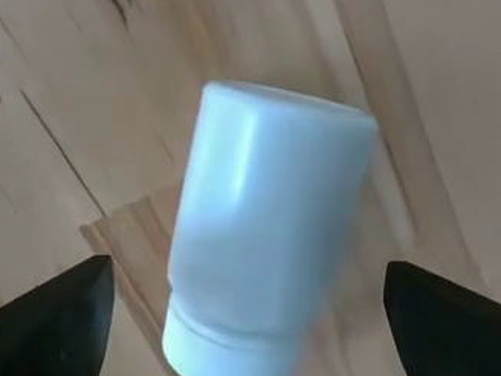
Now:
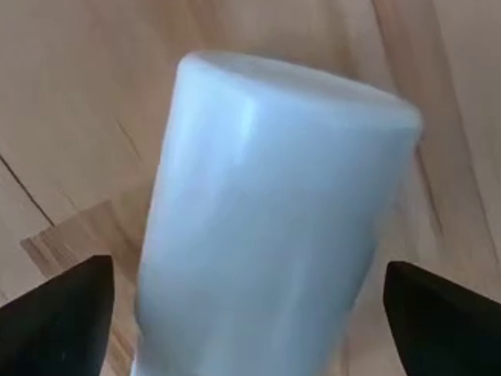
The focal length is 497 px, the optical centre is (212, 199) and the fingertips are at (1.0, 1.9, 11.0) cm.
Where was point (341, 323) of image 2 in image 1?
[328, 282]
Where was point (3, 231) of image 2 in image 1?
[67, 220]
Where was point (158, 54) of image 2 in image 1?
[187, 82]
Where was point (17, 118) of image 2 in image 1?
[83, 132]
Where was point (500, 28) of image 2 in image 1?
[453, 60]
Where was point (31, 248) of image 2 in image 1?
[86, 232]
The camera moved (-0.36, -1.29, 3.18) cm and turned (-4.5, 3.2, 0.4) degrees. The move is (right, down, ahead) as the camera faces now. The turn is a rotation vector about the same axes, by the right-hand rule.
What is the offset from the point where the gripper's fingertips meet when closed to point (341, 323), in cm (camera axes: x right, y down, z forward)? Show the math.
In image 1: (328, 282)
Lens distortion: small
Corrected for the turn = (328, 282) rotated by (4.5, -3.2, -0.4) degrees = (299, 241)
Shift in y = 241 - 323 = -82 px
Pixels from centre = 241 - 199 = 42 px
Depth = (focal length * move down - pixels from centre * move ahead) / shift = (497 * (-1.29) - 42 * 3.18) / (-82) = (-641.13 - 133.56) / (-82) = -774.69 / (-82) = 9.4 cm
Right of the camera = (x - centre x) * depth / focal length = (341 - 212) * 9.4 / 497 = 2.4 cm
Down from the camera = (y - centre y) * depth / focal length = (323 - 199) * 9.4 / 497 = 2.3 cm
From the fingertips = (right, down, depth) - fingertips = (2.4, 2.3, 9.4) - (1.0, 1.9, 11.0) = (1.4, 0.4, -1.6) cm
If I closed now, would that point be between the fingertips? yes
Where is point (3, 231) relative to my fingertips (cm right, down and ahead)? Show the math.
In image 1: (67, 220)
Lens distortion: small
Corrected for the turn = (67, 220) rotated by (4.5, -3.2, -0.4) degrees = (36, 182)
Shift in y = 182 - 231 = -49 px
Pixels from centre = 182 - 199 = -17 px
Depth = (focal length * move down - pixels from centre * move ahead) / shift = (497 * (-1.29) - (-17) * 3.18) / (-49) = (-641.13 - (-54.06)) / (-49) = -587.07 / (-49) = 12.0 cm
Right of the camera = (x - centre x) * depth / focal length = (3 - 212) * 12.0 / 497 = -5.0 cm
Down from the camera = (y - centre y) * depth / focal length = (231 - 199) * 12.0 / 497 = 0.8 cm
From the fingertips = (right, down, depth) - fingertips = (-5.0, 0.8, 12.0) - (1.0, 1.9, 11.0) = (-6.0, -1.1, 1.0) cm
If I closed now, would that point be between the fingertips? no
